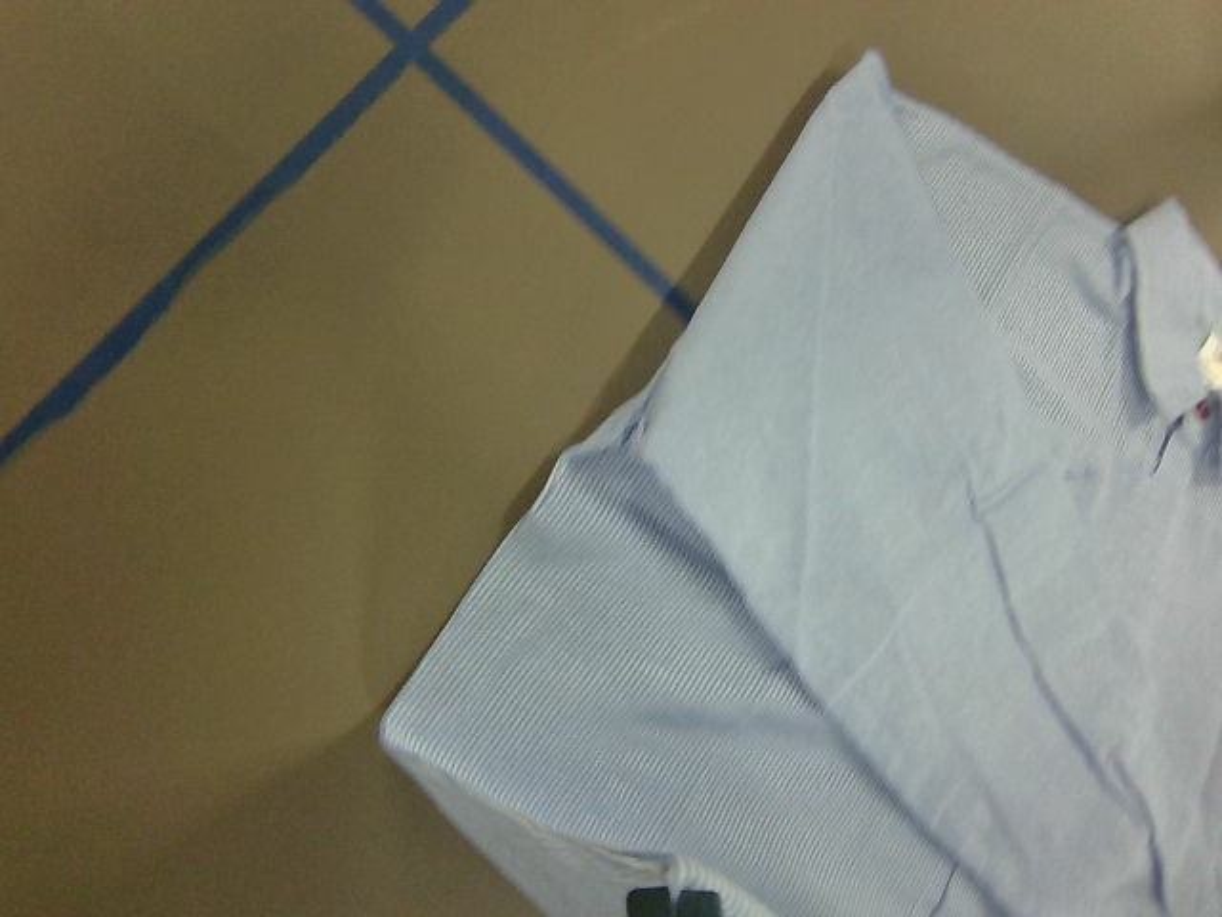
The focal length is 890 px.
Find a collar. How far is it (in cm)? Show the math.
Location: (1177, 300)
Endpoints: (1169, 201), (1187, 411)
Size in pixels = √((1187 − 1169)² + (411 − 201)²) = 211 px
True size ≈ 12.2 cm
Depth = focal length × true size ÷ size in pixels = 890 × 12.2 ÷ 211 = 51.5 cm
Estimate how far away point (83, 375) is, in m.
0.318
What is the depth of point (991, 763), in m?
0.428
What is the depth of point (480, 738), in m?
0.348
